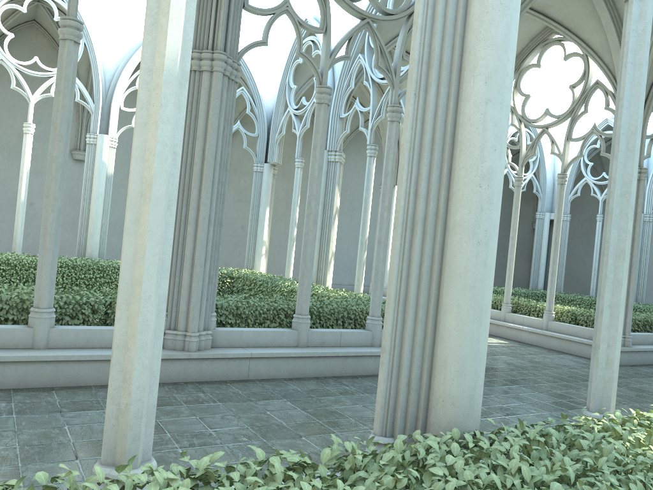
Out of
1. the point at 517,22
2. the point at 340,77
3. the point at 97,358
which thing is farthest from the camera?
the point at 340,77

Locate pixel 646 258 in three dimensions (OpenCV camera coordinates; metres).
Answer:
(11.30, 0.46, 19.94)

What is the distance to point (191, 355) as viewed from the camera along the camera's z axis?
6.84 m

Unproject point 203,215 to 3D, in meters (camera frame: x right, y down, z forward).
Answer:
(-1.52, -0.36, 6.96)

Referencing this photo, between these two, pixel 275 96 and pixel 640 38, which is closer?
pixel 640 38

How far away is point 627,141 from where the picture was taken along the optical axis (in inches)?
160

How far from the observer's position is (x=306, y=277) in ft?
26.3

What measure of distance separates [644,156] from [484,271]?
11.3m

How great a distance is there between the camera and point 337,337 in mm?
8295

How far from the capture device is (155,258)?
235 cm

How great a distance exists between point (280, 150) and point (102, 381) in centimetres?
1099

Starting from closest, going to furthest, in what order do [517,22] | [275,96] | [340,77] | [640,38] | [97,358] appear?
[517,22]
[640,38]
[97,358]
[340,77]
[275,96]

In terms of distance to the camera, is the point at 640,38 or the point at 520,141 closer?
the point at 640,38

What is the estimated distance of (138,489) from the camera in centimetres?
233

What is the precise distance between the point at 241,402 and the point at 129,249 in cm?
422

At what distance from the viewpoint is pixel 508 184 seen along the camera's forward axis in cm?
2807

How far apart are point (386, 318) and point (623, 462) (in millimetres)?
1342

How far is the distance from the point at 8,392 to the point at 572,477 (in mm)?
5494

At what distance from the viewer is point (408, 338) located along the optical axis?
305 centimetres

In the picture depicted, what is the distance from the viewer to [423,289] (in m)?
3.05

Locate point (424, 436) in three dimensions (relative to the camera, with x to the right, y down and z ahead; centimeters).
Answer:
(49, 95, 281)

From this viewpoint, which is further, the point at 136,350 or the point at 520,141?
the point at 520,141

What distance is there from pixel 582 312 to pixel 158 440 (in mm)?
11038
